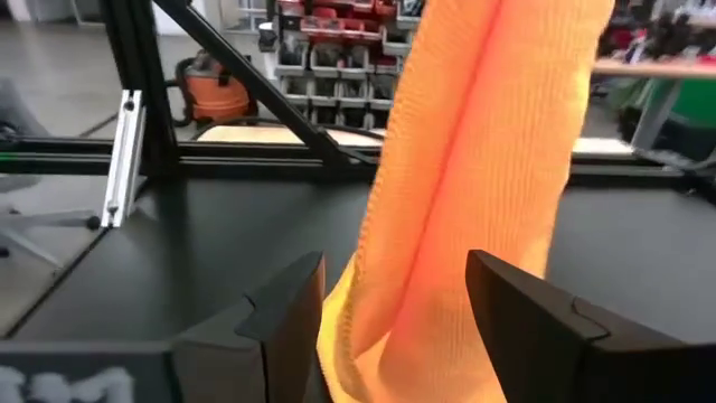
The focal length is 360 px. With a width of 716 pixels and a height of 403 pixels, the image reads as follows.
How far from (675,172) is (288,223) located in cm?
53.5

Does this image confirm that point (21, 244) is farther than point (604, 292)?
Yes

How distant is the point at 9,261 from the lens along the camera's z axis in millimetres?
1418

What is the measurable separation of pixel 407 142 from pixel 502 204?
0.038 metres

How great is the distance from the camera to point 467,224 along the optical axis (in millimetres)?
124

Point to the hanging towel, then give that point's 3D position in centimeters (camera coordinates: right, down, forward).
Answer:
(470,157), at (3.7, -1.5, 12.2)

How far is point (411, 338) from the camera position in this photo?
13.5 centimetres

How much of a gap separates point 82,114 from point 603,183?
323.4 centimetres

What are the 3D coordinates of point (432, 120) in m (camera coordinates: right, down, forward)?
(0.024, -0.027, 0.119)

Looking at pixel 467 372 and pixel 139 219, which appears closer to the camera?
pixel 467 372

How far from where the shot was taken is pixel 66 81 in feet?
10.638

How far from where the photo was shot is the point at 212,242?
13.36 inches

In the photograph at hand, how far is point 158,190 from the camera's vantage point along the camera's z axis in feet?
1.351

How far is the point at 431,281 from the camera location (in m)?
0.129

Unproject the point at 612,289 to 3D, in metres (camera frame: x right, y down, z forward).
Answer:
(0.223, 0.076, 0.317)

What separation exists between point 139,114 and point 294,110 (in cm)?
16.7

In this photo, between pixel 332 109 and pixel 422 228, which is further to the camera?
pixel 332 109

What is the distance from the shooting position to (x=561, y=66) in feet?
0.367
